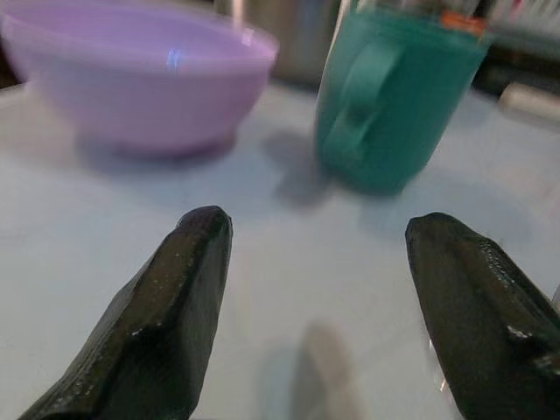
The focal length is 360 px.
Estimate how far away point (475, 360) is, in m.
0.067
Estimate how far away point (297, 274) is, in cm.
15.2
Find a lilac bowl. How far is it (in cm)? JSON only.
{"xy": [132, 79], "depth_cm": 14.7}
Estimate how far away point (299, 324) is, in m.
0.132
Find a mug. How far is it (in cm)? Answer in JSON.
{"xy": [385, 105], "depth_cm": 16.6}
